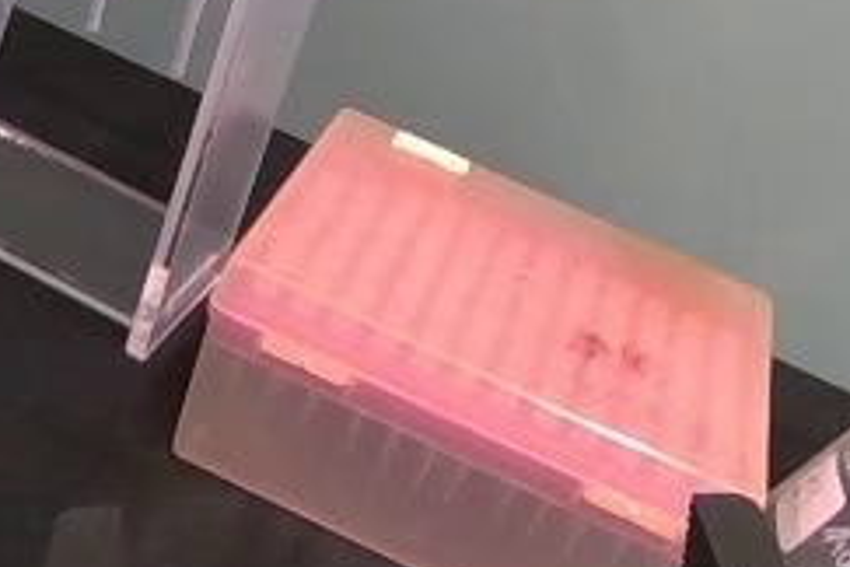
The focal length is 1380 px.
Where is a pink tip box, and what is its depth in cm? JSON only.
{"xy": [456, 369], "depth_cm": 26.3}
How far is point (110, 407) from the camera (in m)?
0.30
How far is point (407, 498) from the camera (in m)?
0.28
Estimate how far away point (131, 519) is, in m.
0.27
